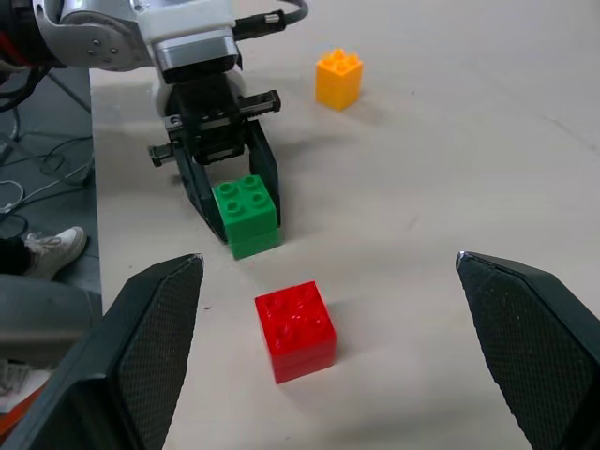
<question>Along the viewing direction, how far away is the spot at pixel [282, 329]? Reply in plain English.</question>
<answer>The estimated depth of the spot at pixel [282, 329] from the camera is 15.5 cm.</answer>
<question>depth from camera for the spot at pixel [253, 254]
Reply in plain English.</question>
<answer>The camera is separated from the spot at pixel [253, 254] by 22.8 cm.</answer>
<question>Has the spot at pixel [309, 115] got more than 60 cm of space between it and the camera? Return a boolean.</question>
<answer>False</answer>
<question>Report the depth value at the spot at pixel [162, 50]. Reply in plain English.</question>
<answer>The camera depth at the spot at pixel [162, 50] is 17.1 cm.</answer>
